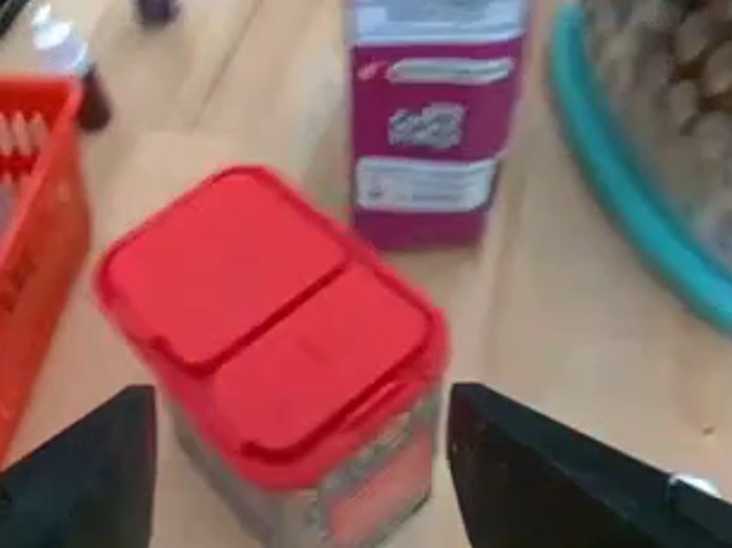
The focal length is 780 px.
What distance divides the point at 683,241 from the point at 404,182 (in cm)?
8.1

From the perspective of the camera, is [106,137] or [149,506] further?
[106,137]

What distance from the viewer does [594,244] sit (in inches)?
9.79

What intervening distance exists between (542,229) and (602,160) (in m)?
0.03

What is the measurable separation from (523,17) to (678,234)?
0.295ft

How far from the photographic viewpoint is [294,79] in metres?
0.30

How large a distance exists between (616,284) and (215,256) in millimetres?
136

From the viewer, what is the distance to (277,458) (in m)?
0.13

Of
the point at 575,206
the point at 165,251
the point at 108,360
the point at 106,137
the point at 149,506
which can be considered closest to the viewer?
the point at 149,506

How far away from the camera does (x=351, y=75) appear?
0.19m

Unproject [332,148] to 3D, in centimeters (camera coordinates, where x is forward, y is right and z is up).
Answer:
(27.7, -1.3, 4.4)

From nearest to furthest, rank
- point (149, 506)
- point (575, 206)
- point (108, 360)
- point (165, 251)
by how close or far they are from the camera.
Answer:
point (149, 506), point (165, 251), point (108, 360), point (575, 206)

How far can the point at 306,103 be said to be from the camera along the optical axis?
0.29 metres

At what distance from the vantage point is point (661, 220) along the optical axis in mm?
240

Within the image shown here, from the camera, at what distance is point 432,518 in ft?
0.67

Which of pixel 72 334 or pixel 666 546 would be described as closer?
pixel 666 546

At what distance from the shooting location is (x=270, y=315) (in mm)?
142

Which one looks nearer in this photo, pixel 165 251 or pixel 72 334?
pixel 165 251

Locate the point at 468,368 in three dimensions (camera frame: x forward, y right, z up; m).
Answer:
(0.227, 0.028, -0.027)

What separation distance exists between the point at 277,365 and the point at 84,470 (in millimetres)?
65

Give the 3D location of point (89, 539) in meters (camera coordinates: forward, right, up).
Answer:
(0.068, -0.026, -0.025)

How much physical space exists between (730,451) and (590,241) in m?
0.07

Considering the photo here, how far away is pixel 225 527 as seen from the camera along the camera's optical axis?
0.661ft
